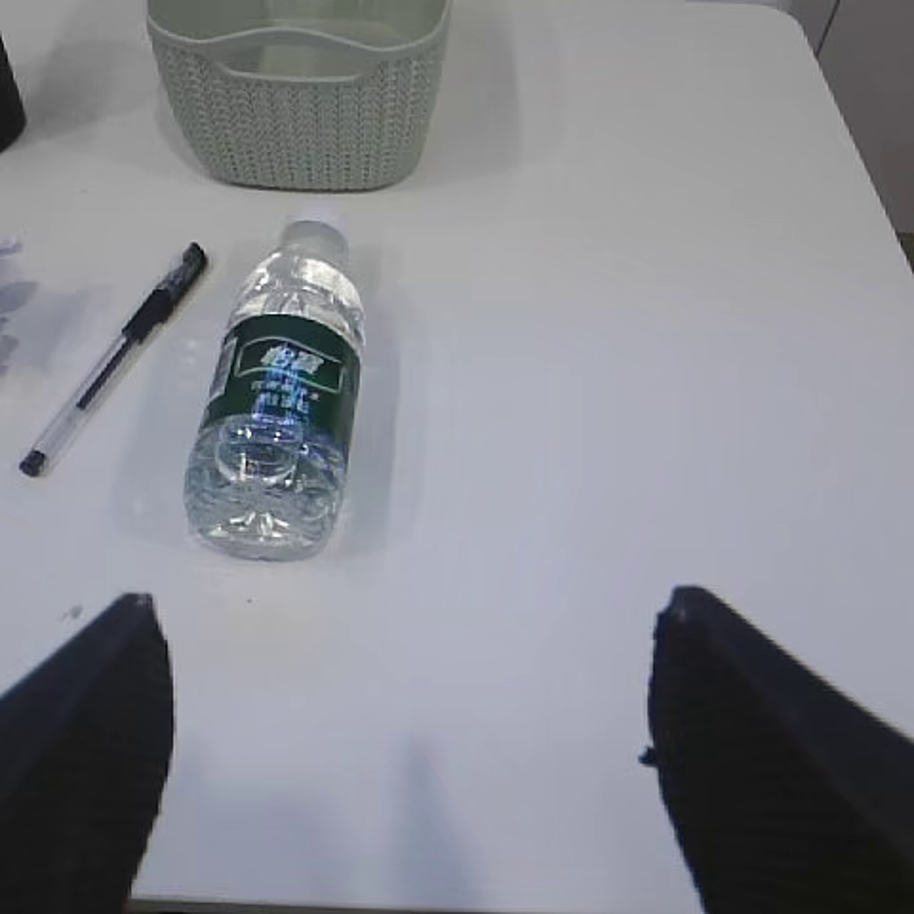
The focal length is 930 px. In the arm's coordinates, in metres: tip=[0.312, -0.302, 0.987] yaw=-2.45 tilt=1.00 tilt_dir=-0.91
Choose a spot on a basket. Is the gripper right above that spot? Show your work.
Basket: pixel (294, 94)
Where the gripper would land: (371, 870)
Offset right in the picture: about -0.039 m
Offset up in the picture: about 0.340 m
Picture right, in the arm's axes = (cos(yaw), sin(yaw)) = (cos(-2.45), sin(-2.45)) = (-0.770, -0.638)
Picture up, in the arm's axes = (-sin(yaw), cos(yaw)) = (0.638, -0.770)
Move = offset right * picture right + offset up * picture up = -0.039 * (-0.770, -0.638) + 0.340 * (0.638, -0.770) = (0.247, -0.237) m
Goal = tip + move = (0.312, -0.302) + (0.247, -0.237) = (0.559, -0.539) m
Distance to move = sqrt(0.247^2 + (-0.237)^2) = 0.342 m
Lined up (within 0.02 m)? 0.342 >= 0.02, so no
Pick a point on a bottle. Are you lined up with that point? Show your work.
Bottle: pixel (265, 476)
Where the gripper would land: (371, 870)
Offset right in the picture: about -0.039 m
Offset up in the picture: about 0.122 m
Picture right, in the arm's axes = (cos(yaw), sin(yaw)) = (cos(-2.45), sin(-2.45)) = (-0.770, -0.638)
Picture up, in the arm's axes = (-sin(yaw), cos(yaw)) = (0.638, -0.770)
Move = offset right * picture right + offset up * picture up = -0.039 * (-0.770, -0.638) + 0.122 * (0.638, -0.770) = (0.108, -0.069) m
Goal = tip + move = (0.312, -0.302) + (0.108, -0.069) = (0.420, -0.371) m
Distance to move = sqrt(0.108^2 + (-0.069)^2) = 0.128 m
Lined up (within 0.02 m)? 0.128 >= 0.02, so no
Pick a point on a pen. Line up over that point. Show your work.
Pen: pixel (164, 299)
Where the gripper would land: (371, 870)
Offset right in the picture: about -0.100 m
Offset up in the picture: about 0.254 m
Picture right, in the arm's axes = (cos(yaw), sin(yaw)) = (cos(-2.45), sin(-2.45)) = (-0.770, -0.638)
Picture up, in the arm's axes = (-sin(yaw), cos(yaw)) = (0.638, -0.770)
Move = offset right * picture right + offset up * picture up = -0.100 * (-0.770, -0.638) + 0.254 * (0.638, -0.770) = (0.239, -0.132) m
Goal = tip + move = (0.312, -0.302) + (0.239, -0.132) = (0.551, -0.434) m
Distance to move = sqrt(0.239^2 + (-0.132)^2) = 0.273 m
Lined up before moving (within 0.02 m)? 0.273 >= 0.02, so no
